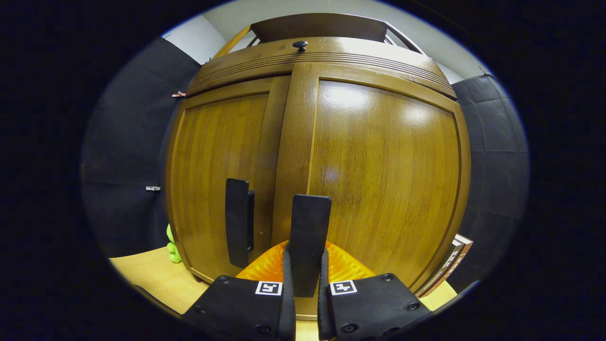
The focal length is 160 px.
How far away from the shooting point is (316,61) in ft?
0.593

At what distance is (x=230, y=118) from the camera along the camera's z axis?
0.204 m

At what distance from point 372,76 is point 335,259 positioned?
0.794ft

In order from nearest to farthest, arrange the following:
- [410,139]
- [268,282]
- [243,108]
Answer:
1. [268,282]
2. [410,139]
3. [243,108]

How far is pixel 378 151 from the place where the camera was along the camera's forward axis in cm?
16.4

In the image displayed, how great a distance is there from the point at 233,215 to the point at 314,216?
10.7 centimetres

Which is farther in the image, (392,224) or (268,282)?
(392,224)

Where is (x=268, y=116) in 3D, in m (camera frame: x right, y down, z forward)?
(-0.049, -0.089, 0.190)

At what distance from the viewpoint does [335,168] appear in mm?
172

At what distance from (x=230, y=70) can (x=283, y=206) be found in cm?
31.5

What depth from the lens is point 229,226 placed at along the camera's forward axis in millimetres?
167

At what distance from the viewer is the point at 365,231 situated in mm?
168

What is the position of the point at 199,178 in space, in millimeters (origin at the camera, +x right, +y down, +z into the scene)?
(-177, 8, 213)

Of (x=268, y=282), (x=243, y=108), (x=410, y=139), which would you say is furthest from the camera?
(x=243, y=108)

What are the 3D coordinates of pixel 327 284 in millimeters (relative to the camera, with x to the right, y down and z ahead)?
(13, 72, 65)

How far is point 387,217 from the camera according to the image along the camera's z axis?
0.163 m

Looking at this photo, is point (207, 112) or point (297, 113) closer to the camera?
point (297, 113)

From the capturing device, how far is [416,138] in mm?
153

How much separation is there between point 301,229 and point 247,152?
0.455 ft

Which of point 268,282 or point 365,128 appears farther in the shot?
point 365,128

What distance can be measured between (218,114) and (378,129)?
243 millimetres

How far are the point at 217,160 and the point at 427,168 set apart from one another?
0.302 meters

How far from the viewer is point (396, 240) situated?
0.526ft
